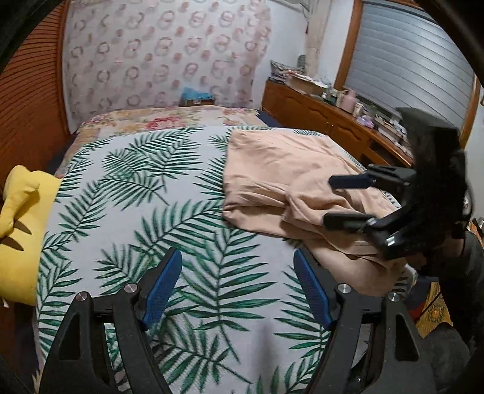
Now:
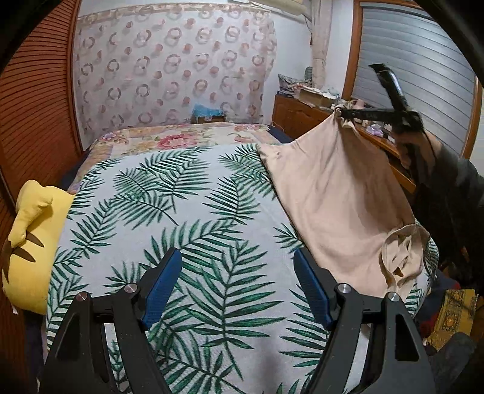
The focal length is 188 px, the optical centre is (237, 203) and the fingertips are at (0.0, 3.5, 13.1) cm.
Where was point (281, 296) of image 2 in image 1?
[274, 277]
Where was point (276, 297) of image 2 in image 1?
[269, 278]
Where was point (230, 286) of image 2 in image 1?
[224, 267]
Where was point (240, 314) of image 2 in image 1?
[234, 295]
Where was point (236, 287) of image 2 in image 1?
[229, 268]
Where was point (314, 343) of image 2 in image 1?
[307, 325]
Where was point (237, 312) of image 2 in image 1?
[231, 293]
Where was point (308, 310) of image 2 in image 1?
[301, 292]
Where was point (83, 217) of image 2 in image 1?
[72, 199]
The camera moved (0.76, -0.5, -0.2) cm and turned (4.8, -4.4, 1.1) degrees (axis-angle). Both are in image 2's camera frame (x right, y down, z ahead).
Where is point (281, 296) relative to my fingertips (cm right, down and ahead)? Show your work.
Match in image 1: (274, 277)
Lens distortion: too large to triangulate
Depth ≈ 16.2 cm
Right of the camera ≈ 4.2 cm
Down from the camera ≈ 8.9 cm
From the fingertips = (right, down, depth) - fingertips = (4.2, 8.9, 16.2) - (0.0, 3.5, 13.1) = (4.2, 5.4, 3.1) cm
Between the fingers? no
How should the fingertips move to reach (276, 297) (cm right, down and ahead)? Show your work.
Match in image 1: (269, 278)
Lens distortion: too large to triangulate
Depth ≈ 16.1 cm
Right of the camera ≈ 3.7 cm
Down from the camera ≈ 8.9 cm
From the fingertips = (right, down, depth) - fingertips = (3.7, 8.9, 16.1) - (0.0, 3.5, 13.1) = (3.7, 5.4, 3.0) cm
Between the fingers? no
